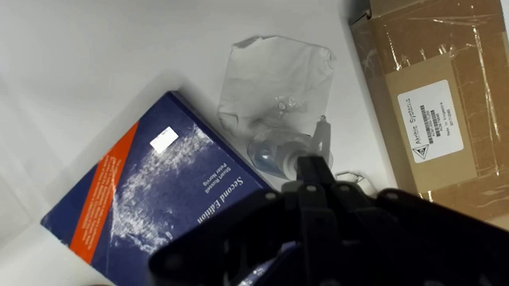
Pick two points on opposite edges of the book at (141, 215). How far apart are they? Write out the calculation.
Real span ≈ 17.3 cm
Edge pixels: (91, 265), (220, 137)
Span in pixels = √((220 − 91)² + (265 − 137)²) = 182 px
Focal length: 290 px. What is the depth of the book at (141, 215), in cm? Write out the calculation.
Depth = focal length × real span / span in pixels = 290 × 17.3 / 182 = 27.6 cm
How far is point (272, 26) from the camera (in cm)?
31.9
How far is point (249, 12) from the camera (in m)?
0.314
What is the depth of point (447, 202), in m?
0.326
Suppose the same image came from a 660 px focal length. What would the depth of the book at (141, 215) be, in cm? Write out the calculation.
Depth = focal length × real span / span in pixels = 660 × 17.3 / 182 = 62.7 cm
